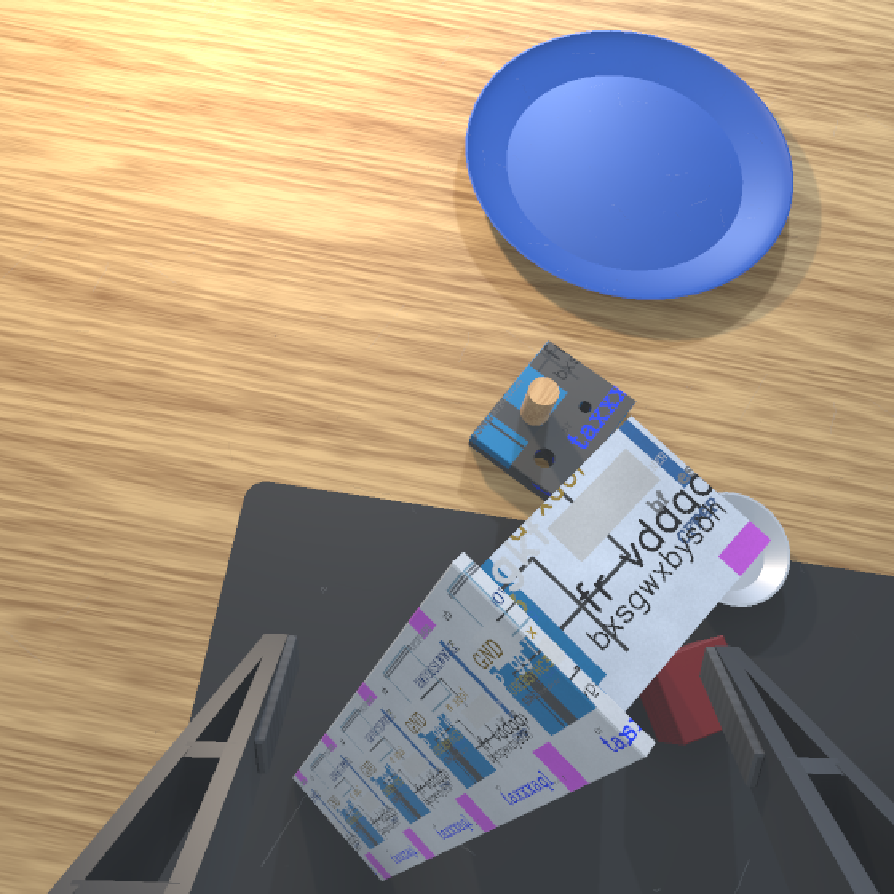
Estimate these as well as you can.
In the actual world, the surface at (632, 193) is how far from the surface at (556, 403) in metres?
0.175
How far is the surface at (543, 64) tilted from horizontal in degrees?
24
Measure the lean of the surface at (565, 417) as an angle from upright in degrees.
90
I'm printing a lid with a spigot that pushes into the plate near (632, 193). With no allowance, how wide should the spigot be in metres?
0.222
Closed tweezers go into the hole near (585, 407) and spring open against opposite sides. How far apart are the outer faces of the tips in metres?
0.008
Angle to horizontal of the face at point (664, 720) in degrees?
90
